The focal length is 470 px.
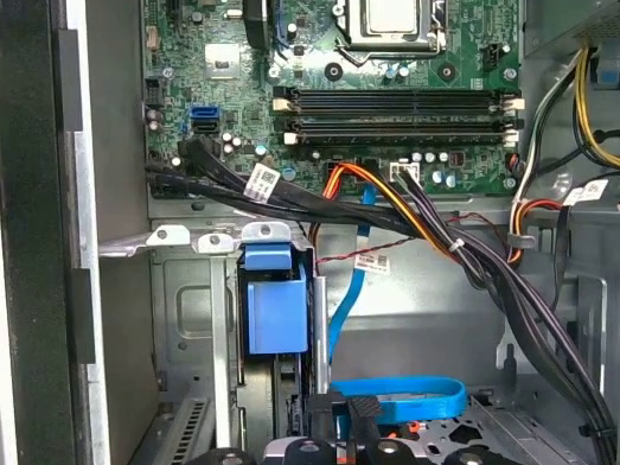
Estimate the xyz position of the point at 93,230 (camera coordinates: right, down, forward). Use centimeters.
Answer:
(-7.2, -0.1, 15.5)

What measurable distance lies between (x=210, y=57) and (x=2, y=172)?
0.184 m

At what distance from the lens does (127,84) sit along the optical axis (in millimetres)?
260

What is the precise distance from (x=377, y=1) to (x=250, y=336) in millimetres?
239

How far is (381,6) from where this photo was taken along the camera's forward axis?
30.4 centimetres

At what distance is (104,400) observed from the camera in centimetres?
15.8

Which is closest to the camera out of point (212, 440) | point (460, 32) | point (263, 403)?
point (263, 403)

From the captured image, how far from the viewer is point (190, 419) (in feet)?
0.942

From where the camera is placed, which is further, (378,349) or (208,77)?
(378,349)

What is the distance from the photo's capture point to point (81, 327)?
0.505 ft

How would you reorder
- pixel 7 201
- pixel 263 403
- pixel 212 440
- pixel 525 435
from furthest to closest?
pixel 525 435
pixel 212 440
pixel 263 403
pixel 7 201

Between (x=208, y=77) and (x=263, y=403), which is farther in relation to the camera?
(x=208, y=77)

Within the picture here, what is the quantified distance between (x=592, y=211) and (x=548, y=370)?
8.6 cm

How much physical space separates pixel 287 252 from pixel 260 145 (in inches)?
5.87

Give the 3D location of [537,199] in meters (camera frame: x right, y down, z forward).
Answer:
(0.146, -0.021, 0.299)

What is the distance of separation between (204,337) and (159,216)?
0.088 metres

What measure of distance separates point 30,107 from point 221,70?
0.173 metres

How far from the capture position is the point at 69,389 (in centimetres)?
15.0

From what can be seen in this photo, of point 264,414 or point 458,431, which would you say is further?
point 458,431

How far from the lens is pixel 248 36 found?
0.261 metres

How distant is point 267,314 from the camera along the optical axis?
0.171 meters

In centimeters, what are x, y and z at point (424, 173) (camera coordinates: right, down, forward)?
(7.6, -3.9, 31.2)

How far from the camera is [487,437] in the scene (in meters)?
0.289
